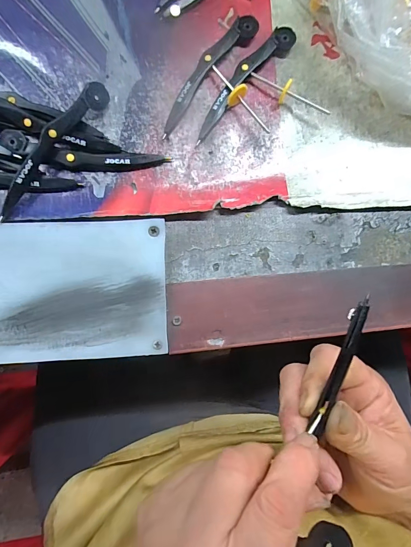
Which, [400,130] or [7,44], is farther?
[400,130]

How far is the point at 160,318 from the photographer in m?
0.240

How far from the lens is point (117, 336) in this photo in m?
0.236

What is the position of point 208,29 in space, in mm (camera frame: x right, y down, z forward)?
(2, -189, 264)

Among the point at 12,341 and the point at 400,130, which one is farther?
the point at 400,130

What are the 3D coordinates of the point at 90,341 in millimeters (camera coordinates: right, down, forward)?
(-79, 46, 234)

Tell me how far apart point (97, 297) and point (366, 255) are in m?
0.206

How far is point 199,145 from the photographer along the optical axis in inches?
10.15

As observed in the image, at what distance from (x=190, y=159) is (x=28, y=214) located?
12.1 centimetres

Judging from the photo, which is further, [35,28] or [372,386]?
[35,28]

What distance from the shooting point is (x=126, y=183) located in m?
0.250

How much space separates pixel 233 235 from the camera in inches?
10.18

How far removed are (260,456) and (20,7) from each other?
0.338m

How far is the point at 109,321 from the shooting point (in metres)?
0.236

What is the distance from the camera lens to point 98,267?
0.237 metres

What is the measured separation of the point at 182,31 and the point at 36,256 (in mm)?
201

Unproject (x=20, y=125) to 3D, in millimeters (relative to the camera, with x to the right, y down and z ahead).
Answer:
(-129, -103, 238)

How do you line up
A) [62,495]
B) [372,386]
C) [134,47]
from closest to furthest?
1. [372,386]
2. [134,47]
3. [62,495]

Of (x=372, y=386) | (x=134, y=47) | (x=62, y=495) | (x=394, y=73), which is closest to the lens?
(x=372, y=386)

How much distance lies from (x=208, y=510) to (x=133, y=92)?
0.267m

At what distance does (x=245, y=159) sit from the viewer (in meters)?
0.261

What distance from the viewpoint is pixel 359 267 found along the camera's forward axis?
265 mm

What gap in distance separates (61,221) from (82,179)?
3.4 cm
